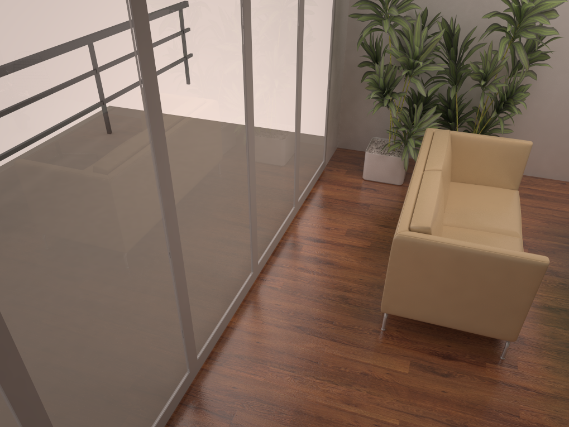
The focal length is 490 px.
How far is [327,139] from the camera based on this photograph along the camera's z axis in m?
5.36

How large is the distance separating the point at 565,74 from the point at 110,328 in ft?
15.5

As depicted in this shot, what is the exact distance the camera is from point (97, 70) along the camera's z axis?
1.73 m

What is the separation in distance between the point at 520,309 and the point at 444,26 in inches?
106

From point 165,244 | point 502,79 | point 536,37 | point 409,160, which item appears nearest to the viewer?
point 165,244

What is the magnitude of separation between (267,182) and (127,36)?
192 centimetres

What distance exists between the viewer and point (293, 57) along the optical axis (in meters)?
3.73

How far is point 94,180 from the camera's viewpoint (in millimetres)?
1794

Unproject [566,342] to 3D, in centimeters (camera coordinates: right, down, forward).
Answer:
(191, 88, 328)

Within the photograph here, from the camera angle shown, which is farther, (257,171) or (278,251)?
(278,251)

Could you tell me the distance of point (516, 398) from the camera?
114 inches

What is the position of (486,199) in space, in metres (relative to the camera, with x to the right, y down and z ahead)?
(1.65, -0.11, 4.07)

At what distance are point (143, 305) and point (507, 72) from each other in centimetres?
398

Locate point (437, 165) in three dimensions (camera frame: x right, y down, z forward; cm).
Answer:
(112, -35, 366)

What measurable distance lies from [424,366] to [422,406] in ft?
1.03

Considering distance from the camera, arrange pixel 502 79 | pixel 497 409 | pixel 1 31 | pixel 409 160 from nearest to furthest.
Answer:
pixel 1 31 < pixel 497 409 < pixel 502 79 < pixel 409 160

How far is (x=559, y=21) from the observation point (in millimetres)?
4631

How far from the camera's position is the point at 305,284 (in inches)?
149

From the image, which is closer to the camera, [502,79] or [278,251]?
[278,251]

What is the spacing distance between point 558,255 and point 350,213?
1798 millimetres

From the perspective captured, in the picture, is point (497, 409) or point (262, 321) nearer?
point (497, 409)

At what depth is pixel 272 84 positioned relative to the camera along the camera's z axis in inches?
134

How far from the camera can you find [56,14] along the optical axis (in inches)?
59.8
